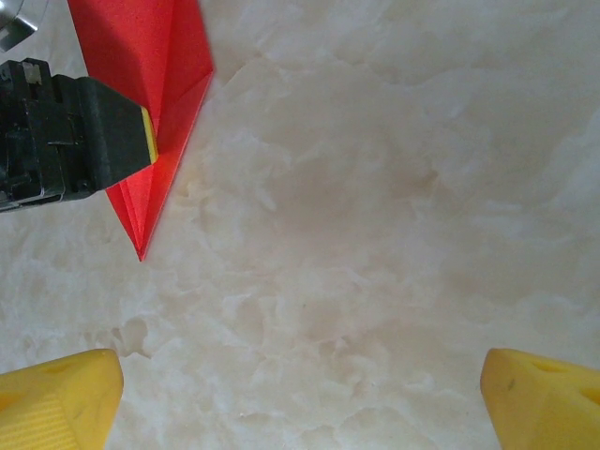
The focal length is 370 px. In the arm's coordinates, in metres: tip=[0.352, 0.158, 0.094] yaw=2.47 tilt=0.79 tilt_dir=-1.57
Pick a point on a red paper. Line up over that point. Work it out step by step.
Red paper: at (144, 47)
Going straight down, the gripper lands at: (400, 330)
Error right in the image: about -0.173 m
Error up in the image: about 0.190 m
Image right, in the arm's axes = (cos(yaw), sin(yaw)) = (cos(2.47), sin(2.47)) = (-0.783, 0.622)
Image up, in the arm's axes = (-sin(yaw), cos(yaw)) = (-0.622, -0.783)
Move = error right * image right + error up * image up = -0.173 * (-0.783, 0.622) + 0.190 * (-0.622, -0.783) = (0.017, -0.256) m
Goal = tip + move = (0.352, 0.158) + (0.017, -0.256) = (0.369, -0.098) m
Length of the move = sqrt(0.017^2 + (-0.256)^2) = 0.257 m
Lined up to begin with (within 0.02 m)? 0.257 >= 0.02, so no
